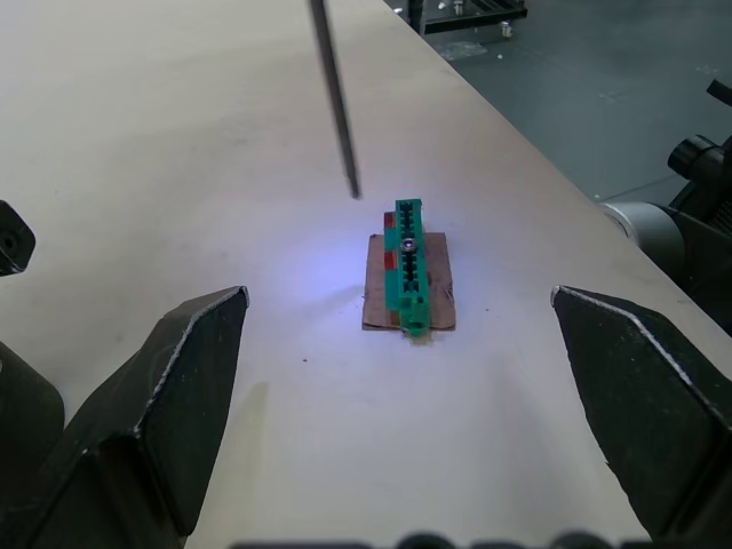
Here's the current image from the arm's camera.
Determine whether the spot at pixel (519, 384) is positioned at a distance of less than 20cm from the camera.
yes
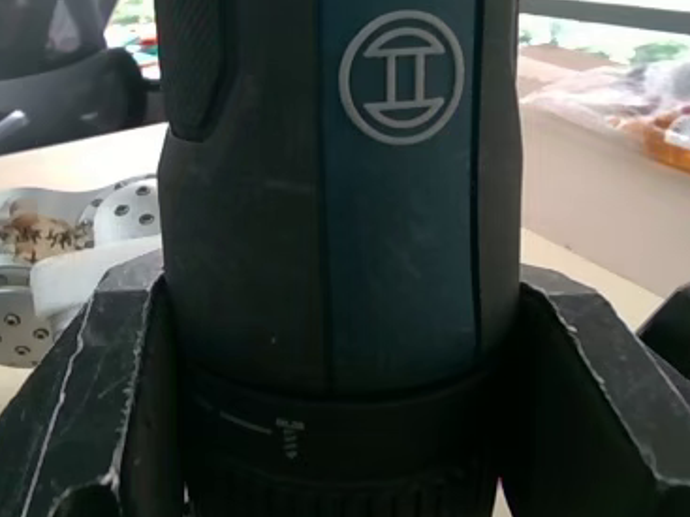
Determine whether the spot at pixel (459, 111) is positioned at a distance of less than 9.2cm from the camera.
yes
